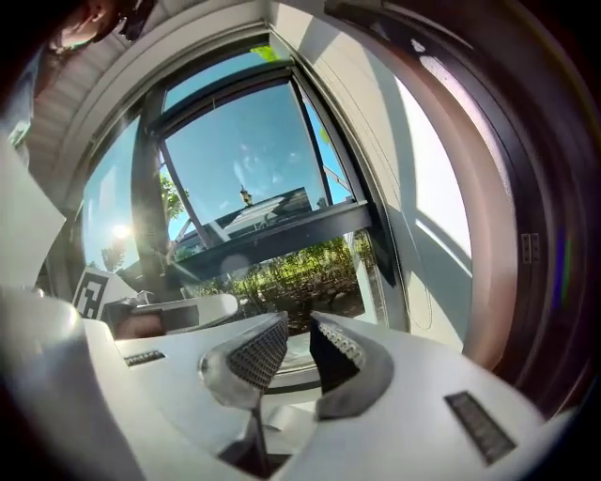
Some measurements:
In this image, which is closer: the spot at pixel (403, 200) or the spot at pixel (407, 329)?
The spot at pixel (403, 200).
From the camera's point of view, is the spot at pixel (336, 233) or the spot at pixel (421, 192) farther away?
The spot at pixel (336, 233).
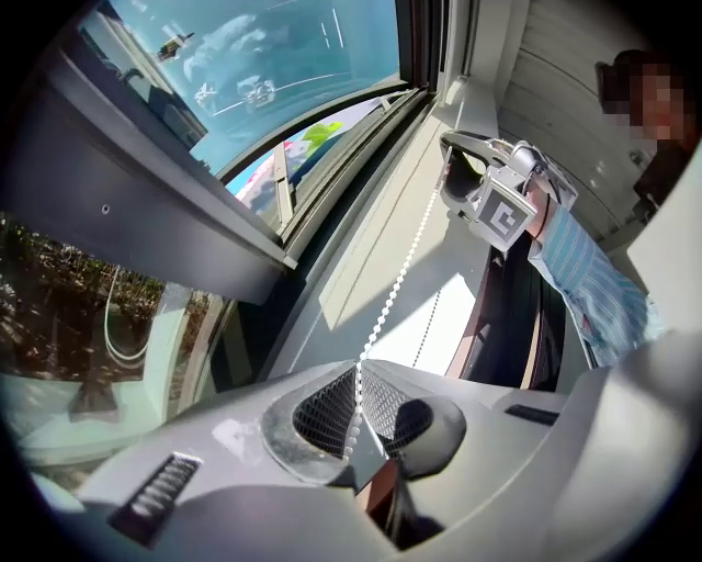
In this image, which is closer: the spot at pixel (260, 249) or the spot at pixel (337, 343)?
The spot at pixel (260, 249).
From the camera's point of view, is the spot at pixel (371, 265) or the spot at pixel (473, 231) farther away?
The spot at pixel (371, 265).
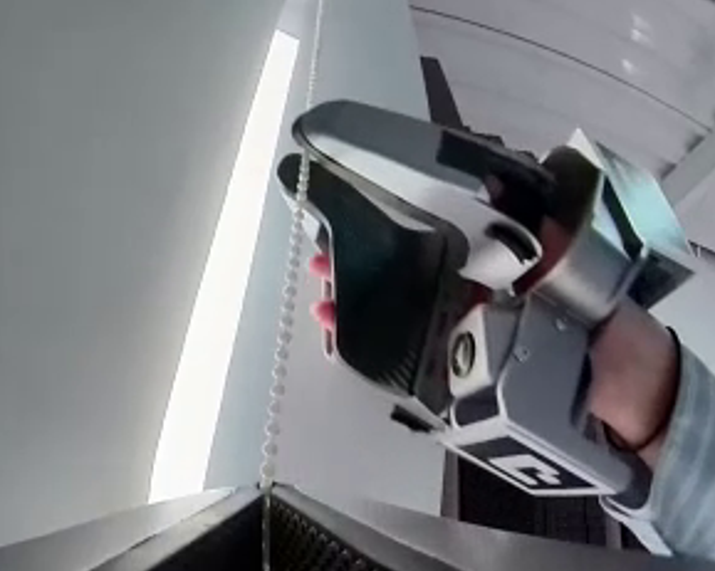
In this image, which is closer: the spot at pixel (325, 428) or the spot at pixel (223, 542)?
The spot at pixel (223, 542).
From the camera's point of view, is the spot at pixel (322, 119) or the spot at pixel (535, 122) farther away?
The spot at pixel (535, 122).
